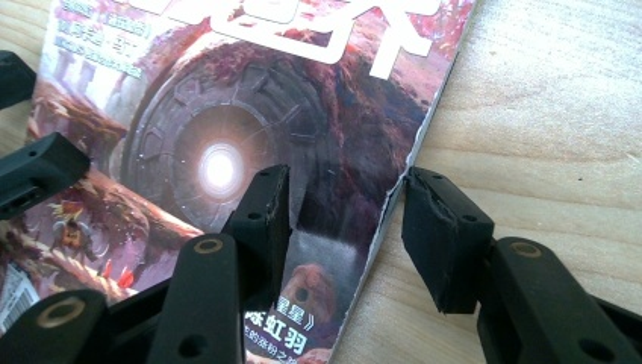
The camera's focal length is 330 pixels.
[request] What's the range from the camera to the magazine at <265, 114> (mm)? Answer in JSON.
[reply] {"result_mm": 103}
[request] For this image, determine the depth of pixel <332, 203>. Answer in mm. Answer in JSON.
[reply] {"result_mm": 95}
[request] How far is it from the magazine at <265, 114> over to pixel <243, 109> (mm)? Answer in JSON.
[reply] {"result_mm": 9}
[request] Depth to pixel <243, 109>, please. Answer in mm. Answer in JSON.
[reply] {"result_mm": 107}
